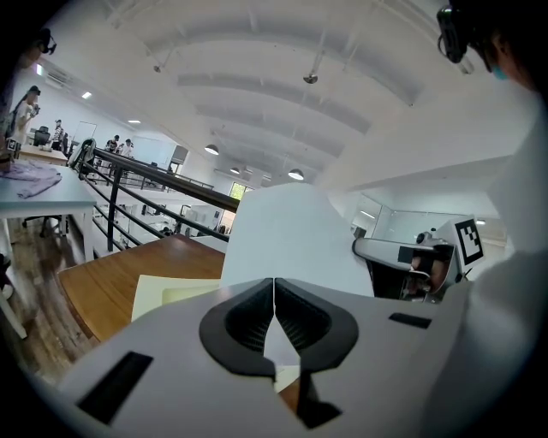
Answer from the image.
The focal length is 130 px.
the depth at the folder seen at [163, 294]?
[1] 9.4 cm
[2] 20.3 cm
[2]
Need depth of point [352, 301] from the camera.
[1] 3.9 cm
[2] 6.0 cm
[2]
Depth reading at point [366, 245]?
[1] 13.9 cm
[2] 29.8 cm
[1]
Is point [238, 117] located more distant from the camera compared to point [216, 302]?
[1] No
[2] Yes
[2]
